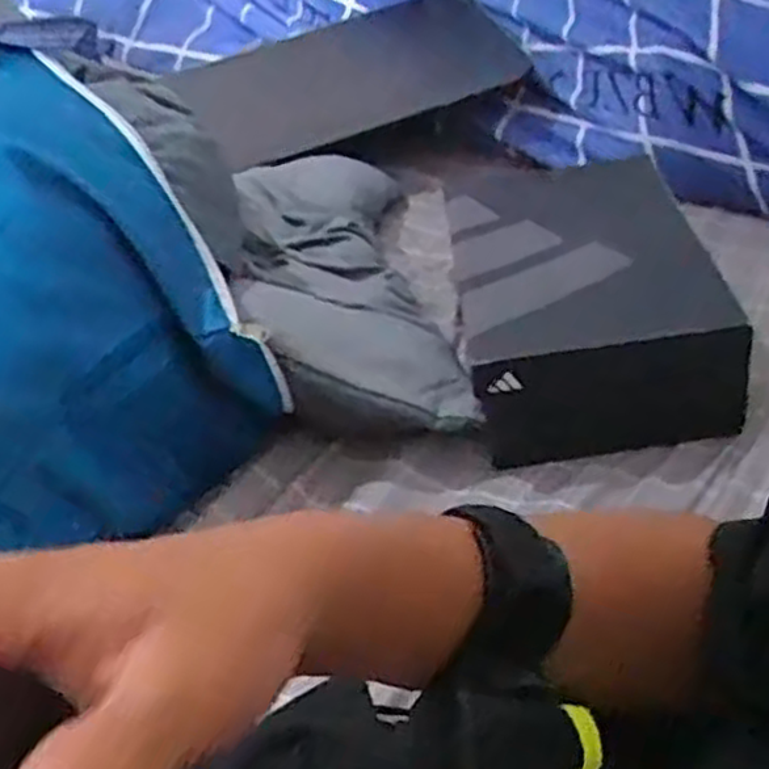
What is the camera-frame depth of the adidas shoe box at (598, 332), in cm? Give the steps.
Edge pixels: (581, 166), (622, 451)
True size across the view ≈ 27.2 cm
Apparent size = √((622 − 581)² + (451 − 166)²) = 288 px
Focal length ≈ 900 px
Depth = focal length × true size ÷ apparent size = 900 × 27.2 ÷ 288 = 85.0 cm
